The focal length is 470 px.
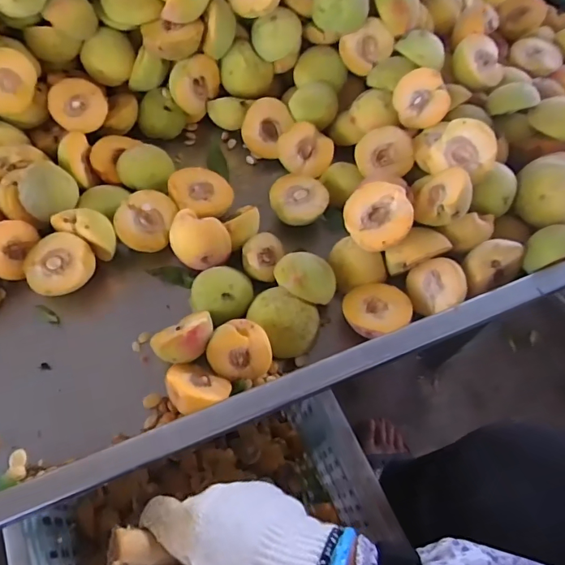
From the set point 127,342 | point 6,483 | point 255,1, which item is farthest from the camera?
point 255,1

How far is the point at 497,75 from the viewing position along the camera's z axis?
535 millimetres

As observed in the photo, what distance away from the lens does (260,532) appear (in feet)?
0.96

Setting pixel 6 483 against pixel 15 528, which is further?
pixel 15 528

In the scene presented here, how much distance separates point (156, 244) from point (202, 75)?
0.21 metres

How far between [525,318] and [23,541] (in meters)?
0.89

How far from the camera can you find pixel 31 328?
42.9cm

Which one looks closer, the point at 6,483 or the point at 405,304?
the point at 6,483

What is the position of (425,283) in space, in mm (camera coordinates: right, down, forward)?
(136, 1, 447)

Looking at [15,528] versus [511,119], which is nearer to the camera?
[15,528]

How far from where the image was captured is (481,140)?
1.428ft

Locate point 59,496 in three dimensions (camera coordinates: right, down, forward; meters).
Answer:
(-0.164, 0.158, 0.341)

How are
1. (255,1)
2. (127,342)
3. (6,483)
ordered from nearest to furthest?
(6,483), (127,342), (255,1)

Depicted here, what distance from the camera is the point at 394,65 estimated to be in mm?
534

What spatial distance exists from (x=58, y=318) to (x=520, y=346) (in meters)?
0.81

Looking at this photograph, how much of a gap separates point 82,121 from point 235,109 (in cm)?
16.7

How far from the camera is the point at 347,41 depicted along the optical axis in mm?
528

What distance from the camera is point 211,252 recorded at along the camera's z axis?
43.9cm

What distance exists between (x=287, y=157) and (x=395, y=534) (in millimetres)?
414

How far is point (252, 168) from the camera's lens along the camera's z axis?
54.8cm

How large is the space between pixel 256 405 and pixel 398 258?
7.54 inches

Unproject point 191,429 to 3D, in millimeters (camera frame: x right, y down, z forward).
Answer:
(-68, 111, 351)

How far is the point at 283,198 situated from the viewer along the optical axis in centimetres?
48.5
